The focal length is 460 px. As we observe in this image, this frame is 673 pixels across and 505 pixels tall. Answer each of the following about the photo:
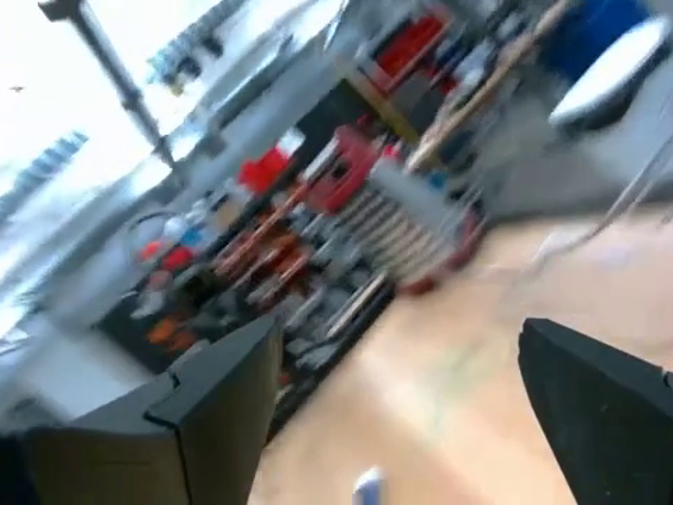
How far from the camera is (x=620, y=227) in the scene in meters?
0.395

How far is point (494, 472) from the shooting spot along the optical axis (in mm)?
311

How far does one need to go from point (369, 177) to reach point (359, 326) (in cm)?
26.2

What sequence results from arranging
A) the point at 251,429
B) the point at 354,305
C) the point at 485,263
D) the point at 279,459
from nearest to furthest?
the point at 251,429, the point at 485,263, the point at 279,459, the point at 354,305

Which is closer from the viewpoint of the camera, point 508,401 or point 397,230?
point 508,401

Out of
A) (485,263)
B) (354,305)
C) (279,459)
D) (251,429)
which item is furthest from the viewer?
(354,305)

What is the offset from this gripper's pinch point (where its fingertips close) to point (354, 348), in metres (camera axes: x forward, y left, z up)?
(0.593, -0.013, -0.130)

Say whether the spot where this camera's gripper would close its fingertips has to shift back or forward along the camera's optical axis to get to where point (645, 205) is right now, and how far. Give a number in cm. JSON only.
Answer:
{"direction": "forward", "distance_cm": 28.1}

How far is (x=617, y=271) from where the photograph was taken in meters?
0.357

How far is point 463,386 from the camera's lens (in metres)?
0.411

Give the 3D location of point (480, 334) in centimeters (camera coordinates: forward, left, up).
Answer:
(44.9, -14.5, -8.2)

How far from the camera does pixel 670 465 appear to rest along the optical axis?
0.059 meters

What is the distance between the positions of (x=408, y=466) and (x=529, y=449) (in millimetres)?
123

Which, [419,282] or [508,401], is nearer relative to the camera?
[508,401]

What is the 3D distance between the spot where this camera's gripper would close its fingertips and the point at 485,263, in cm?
48.1

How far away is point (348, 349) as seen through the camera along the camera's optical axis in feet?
2.343

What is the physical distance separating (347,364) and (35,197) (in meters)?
2.803

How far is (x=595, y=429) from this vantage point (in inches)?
2.95

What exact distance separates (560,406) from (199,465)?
0.066m

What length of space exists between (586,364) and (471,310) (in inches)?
17.25

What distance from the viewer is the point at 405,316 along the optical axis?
63.5 centimetres

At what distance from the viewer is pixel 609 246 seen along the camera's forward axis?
39.0 centimetres

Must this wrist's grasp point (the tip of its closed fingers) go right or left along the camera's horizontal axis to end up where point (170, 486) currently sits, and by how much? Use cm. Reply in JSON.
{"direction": "left", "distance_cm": 3.6}

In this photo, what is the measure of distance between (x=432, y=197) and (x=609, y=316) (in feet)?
1.129

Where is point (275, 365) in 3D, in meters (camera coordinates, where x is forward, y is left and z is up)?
(0.101, 0.013, -0.025)

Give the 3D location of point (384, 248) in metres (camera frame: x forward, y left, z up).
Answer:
(0.684, -0.074, 0.005)

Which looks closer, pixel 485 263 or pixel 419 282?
pixel 485 263
